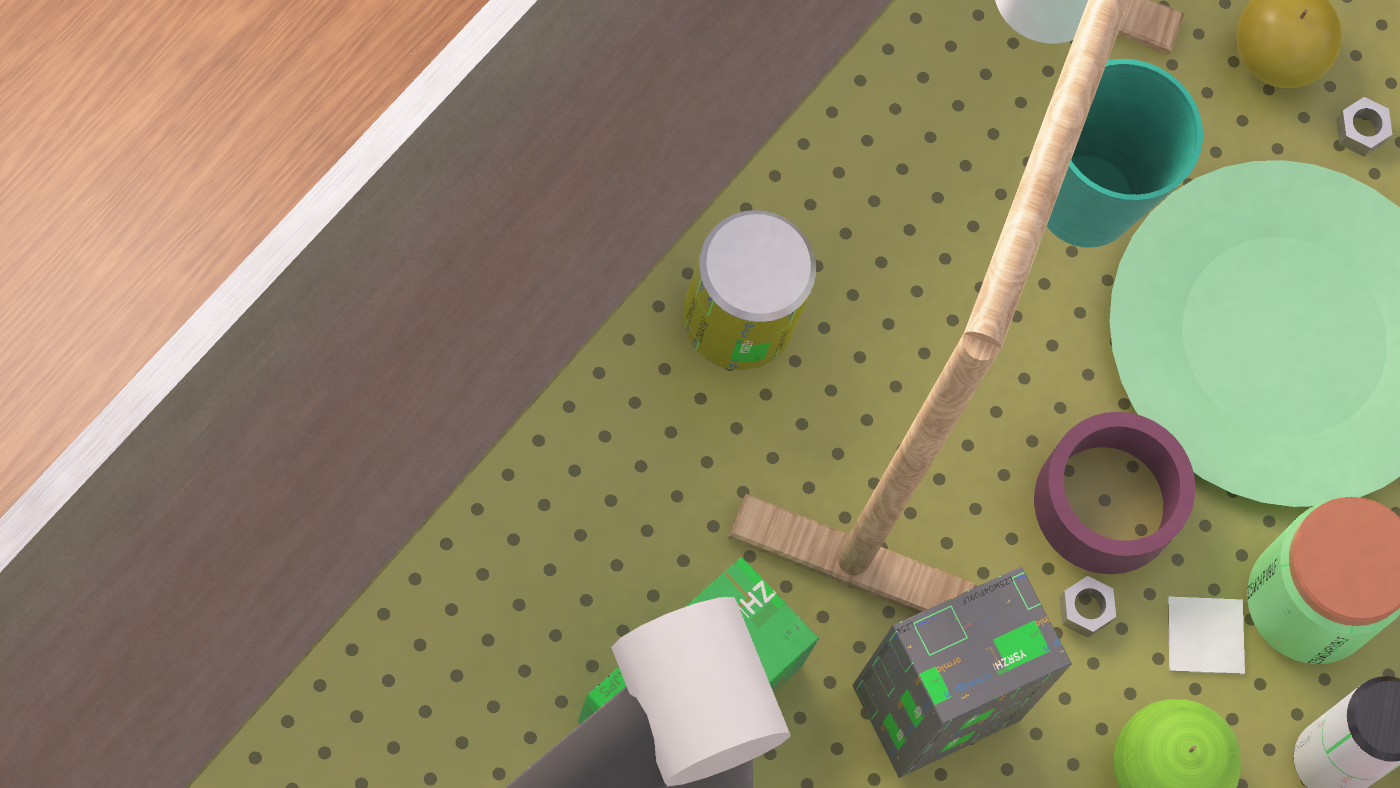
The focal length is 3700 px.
### Where along the depth axis is the cup near (1127, 153), counting from the camera? No need to be exact.
2.1 metres

### From this vantage point, how far off is the box near (960, 671)? No need to be exact.
2.2 metres

### If you measured straight from the nut near (1370, 114) to point (1390, 735) with a ruler, what would you get? No need to be exact.
0.5 metres

### Work out which of the can near (748, 289) and point (389, 440) is closer to the camera.
the can near (748, 289)

### What's the camera's distance to the nut near (1370, 114)? No need to be exact.
2.5 metres

### Quick one: depth of point (1030, 703)? No need to be exact.
2.3 metres

